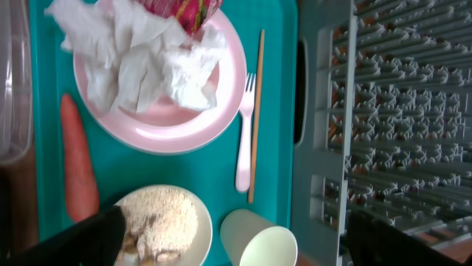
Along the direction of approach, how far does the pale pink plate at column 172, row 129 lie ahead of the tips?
185 mm
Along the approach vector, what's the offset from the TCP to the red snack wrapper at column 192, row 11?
176 mm
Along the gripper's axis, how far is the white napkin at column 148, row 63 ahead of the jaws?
119 mm
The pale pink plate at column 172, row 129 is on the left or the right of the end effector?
Left
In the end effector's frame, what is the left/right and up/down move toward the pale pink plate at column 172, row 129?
Left by 75 mm; down by 48 mm
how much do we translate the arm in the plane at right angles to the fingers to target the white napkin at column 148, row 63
Left by 68 mm; up by 40 mm
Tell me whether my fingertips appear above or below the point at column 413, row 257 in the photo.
Above
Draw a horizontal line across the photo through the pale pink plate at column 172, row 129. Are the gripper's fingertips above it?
No
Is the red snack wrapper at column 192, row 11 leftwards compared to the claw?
Yes
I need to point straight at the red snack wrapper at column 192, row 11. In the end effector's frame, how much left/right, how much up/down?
Left by 40 mm; up by 77 mm
